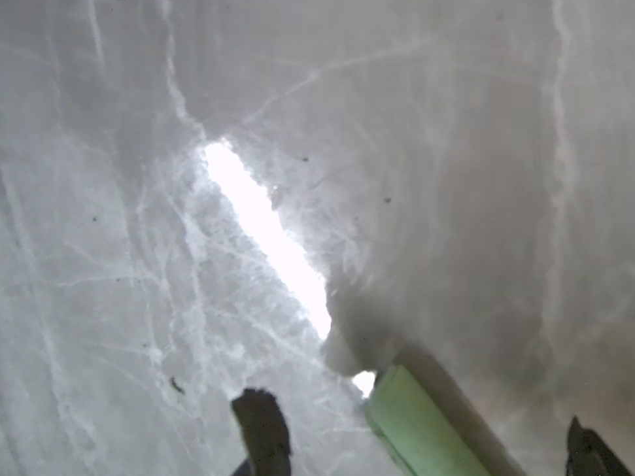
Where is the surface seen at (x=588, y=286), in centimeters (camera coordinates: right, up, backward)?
(6.1, -1.1, -8.9)

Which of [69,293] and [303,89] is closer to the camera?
[303,89]

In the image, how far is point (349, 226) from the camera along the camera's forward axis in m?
0.10

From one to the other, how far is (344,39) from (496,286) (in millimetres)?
61

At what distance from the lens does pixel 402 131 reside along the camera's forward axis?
9.4cm

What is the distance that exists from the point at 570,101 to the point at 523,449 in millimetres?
81

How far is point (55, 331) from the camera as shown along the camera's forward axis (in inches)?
5.52

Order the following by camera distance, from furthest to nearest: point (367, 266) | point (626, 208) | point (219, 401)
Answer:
point (219, 401), point (367, 266), point (626, 208)

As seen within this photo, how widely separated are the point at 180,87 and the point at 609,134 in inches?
3.72

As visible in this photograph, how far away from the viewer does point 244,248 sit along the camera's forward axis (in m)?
0.12

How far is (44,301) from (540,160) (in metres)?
0.13

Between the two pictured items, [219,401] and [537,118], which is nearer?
[537,118]

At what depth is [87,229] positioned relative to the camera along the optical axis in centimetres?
12.7

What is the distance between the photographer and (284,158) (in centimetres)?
10.5

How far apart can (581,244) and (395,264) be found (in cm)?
4.2

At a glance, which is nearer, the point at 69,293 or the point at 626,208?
the point at 626,208

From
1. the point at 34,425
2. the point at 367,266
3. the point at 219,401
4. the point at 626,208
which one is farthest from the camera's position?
the point at 34,425

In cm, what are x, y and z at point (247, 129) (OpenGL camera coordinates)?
(-1.5, 2.3, -10.6)

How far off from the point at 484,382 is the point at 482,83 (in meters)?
0.07

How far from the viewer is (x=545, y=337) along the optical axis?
0.10 meters

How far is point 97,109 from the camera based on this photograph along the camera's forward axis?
0.12 metres

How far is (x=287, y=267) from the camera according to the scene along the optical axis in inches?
4.43

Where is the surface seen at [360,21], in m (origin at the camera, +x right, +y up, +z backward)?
(0.009, 0.042, -0.090)
